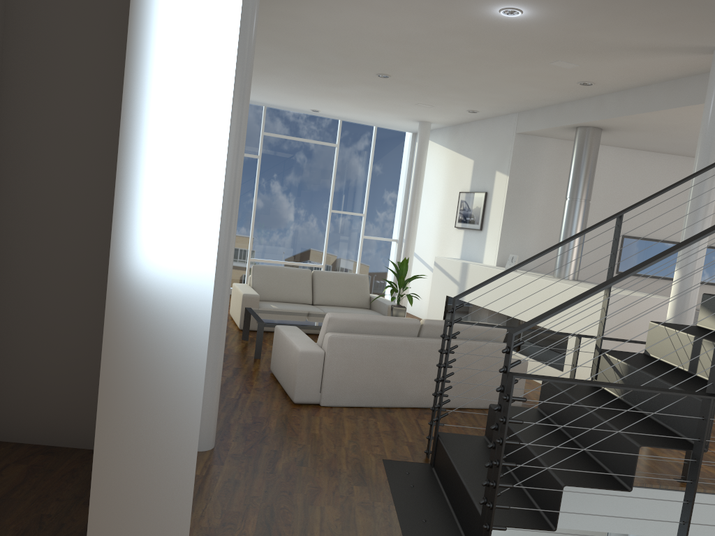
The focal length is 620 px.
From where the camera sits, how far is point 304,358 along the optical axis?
3681 millimetres

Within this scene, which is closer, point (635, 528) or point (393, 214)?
point (635, 528)

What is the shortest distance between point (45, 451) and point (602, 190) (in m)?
5.61

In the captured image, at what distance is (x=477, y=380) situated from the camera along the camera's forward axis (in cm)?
408

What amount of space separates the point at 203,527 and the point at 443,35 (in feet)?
10.8

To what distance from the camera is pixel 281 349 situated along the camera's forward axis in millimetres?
4110

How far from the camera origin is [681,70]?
13.6 ft

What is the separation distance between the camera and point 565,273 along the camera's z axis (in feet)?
18.2

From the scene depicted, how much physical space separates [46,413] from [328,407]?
1593 mm

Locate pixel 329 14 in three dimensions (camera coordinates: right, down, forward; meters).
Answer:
(-0.18, -1.70, 3.91)

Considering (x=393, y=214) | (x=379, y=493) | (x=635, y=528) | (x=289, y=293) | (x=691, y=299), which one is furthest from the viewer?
(x=393, y=214)

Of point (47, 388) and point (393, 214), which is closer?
point (47, 388)

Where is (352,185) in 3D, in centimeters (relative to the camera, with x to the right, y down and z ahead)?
(-6, -133, 832)

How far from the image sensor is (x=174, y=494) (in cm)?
86

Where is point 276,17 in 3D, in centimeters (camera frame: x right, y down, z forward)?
(-54, -177, 409)

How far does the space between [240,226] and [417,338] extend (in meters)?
4.53

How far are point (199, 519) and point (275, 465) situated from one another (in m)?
0.60

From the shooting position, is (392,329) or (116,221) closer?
(116,221)

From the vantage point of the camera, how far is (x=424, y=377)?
394 centimetres

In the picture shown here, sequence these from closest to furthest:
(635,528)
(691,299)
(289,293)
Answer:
(635,528), (691,299), (289,293)

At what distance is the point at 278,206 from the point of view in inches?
316

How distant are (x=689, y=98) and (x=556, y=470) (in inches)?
127

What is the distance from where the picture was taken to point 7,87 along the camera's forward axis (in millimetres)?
2544
